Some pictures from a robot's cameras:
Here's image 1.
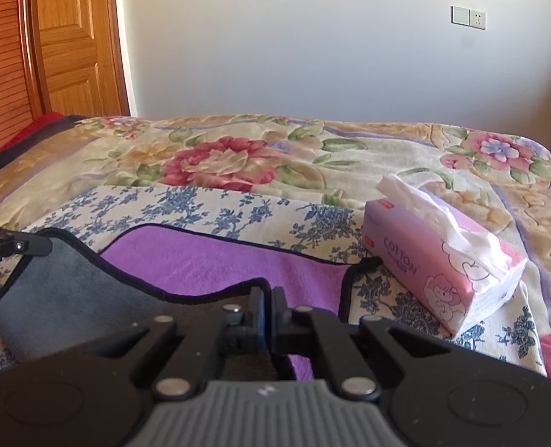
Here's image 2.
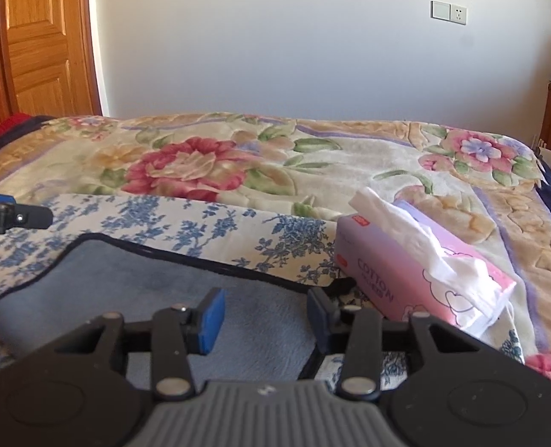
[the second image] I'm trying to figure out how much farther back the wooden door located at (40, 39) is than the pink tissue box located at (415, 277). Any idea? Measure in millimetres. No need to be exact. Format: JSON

{"answer_mm": 876}

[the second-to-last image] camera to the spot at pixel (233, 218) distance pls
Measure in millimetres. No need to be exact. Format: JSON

{"answer_mm": 408}

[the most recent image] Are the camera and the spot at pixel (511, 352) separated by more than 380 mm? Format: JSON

{"answer": false}

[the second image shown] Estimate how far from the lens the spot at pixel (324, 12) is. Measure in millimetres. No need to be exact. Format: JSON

{"answer_mm": 1185}

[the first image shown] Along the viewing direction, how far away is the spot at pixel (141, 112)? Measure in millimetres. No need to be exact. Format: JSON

{"answer_mm": 1867}

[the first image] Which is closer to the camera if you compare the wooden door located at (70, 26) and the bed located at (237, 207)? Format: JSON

{"answer": "bed"}

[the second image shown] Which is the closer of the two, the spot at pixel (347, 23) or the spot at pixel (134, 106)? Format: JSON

{"answer": "spot at pixel (347, 23)"}

